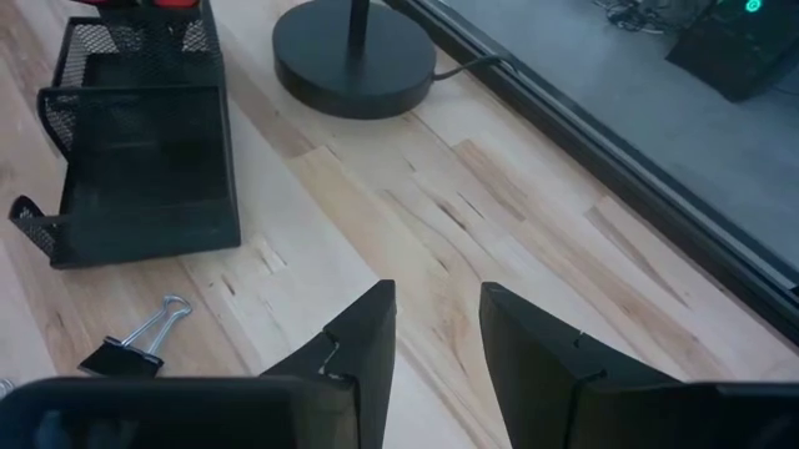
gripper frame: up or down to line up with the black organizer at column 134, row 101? up
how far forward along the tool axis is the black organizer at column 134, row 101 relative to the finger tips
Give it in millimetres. about 186 mm
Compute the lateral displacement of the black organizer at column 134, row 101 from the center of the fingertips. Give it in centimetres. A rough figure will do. left by 19 cm
